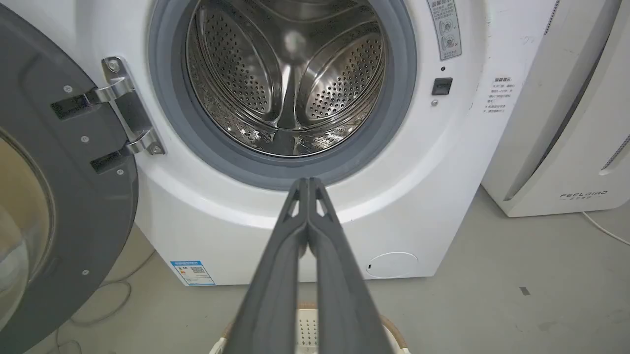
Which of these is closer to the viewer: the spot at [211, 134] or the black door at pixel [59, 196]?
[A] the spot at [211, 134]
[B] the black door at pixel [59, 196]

[B] the black door at pixel [59, 196]

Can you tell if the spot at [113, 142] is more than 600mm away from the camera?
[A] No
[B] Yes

[A] No

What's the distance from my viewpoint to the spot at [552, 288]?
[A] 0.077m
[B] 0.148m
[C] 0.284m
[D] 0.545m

[D] 0.545m

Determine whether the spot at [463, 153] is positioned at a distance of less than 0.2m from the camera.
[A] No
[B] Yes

[A] No

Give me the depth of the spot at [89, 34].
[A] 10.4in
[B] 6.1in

[A] 10.4in

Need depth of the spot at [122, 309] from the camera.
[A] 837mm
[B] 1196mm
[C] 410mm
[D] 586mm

[D] 586mm

